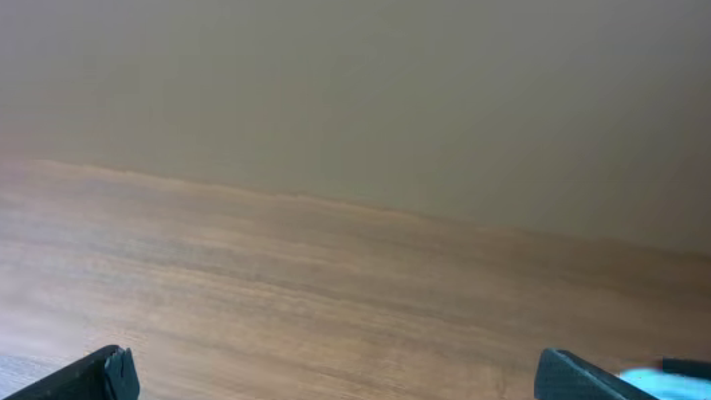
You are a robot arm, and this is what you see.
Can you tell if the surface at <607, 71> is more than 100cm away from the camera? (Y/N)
N
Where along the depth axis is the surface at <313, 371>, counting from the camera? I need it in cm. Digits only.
33.9
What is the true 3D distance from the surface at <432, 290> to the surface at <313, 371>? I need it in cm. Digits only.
16.8
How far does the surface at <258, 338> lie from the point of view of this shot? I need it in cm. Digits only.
36.7
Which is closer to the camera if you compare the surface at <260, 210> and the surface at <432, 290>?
surface at <432, 290>
